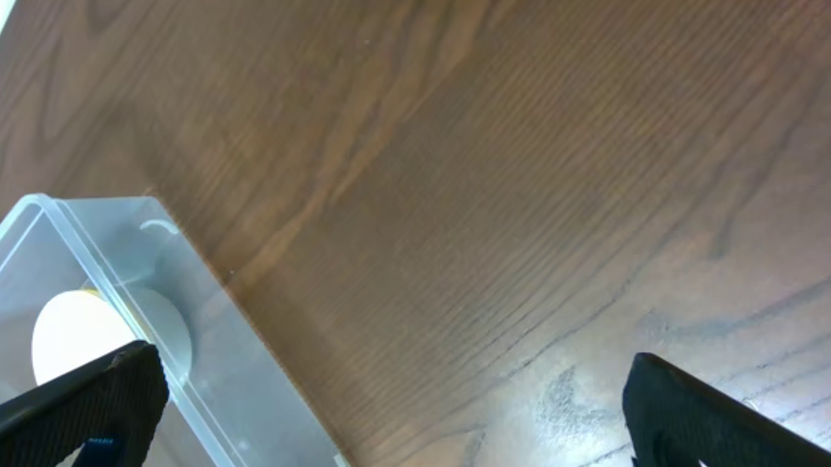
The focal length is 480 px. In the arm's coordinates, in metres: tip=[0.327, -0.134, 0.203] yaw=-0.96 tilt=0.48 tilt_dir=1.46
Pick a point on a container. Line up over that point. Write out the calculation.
Container: at (30, 266)
Spot straight below the gripper: (517, 229)
Error right in the image ~ -0.349 m
Error up in the image ~ -0.041 m
Image right, in the arm's axes = (cos(yaw), sin(yaw)) = (cos(-0.96), sin(-0.96)) = (0.574, -0.819)
Image up, in the arm's axes = (-sin(yaw), cos(yaw)) = (0.819, 0.574)
Move = error right * image right + error up * image up = -0.349 * (0.574, -0.819) + (-0.041) * (0.819, 0.574) = (-0.234, 0.262) m
New position = tip + move = (0.327, -0.134) + (-0.234, 0.262) = (0.093, 0.128) m
Distance to move = sqrt((-0.234)**2 + 0.262**2) = 0.351 m
Lined up before moving (within 0.02 m)? 0.351 >= 0.02, so no
